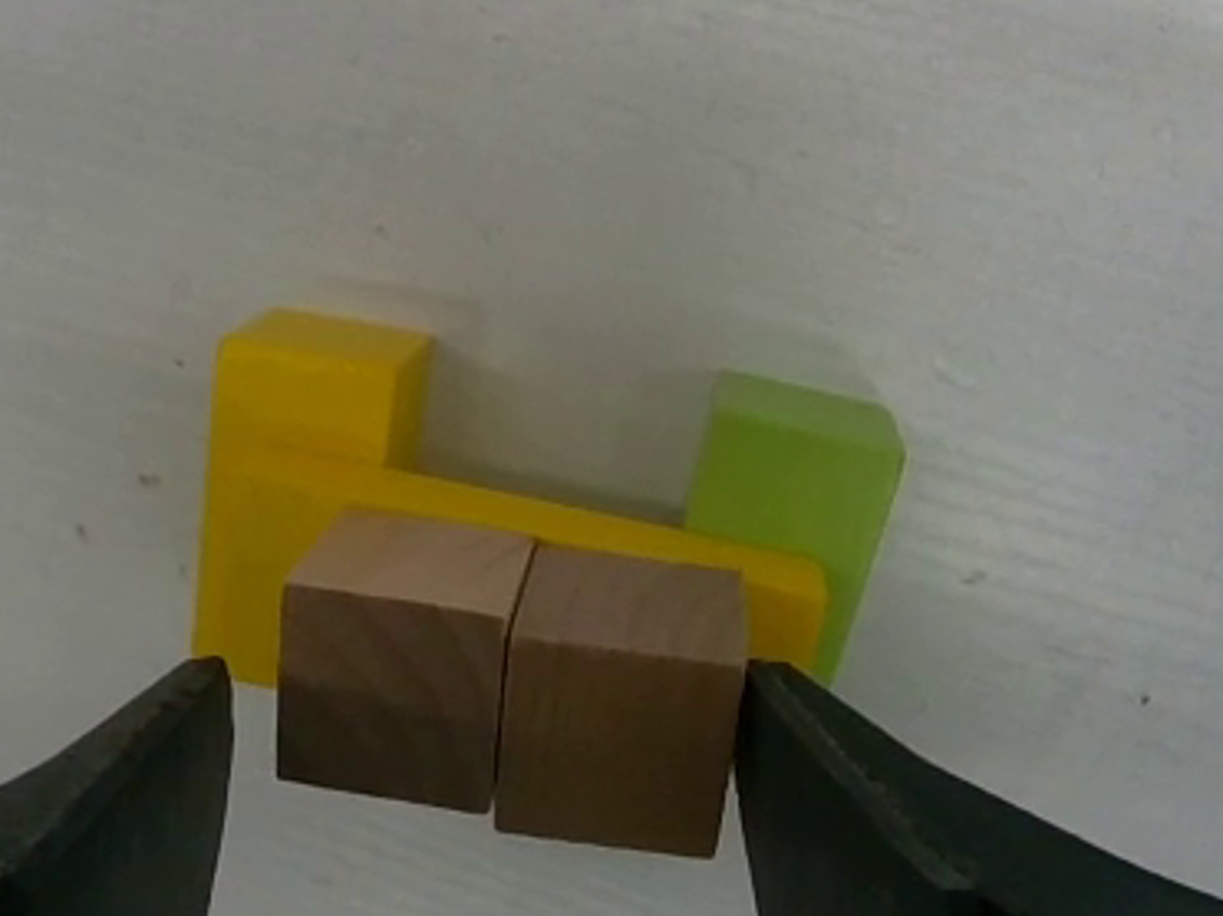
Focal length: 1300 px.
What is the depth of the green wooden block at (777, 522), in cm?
16.4
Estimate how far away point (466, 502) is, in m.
0.165
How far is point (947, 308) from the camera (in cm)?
17.5
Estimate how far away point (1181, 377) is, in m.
0.173
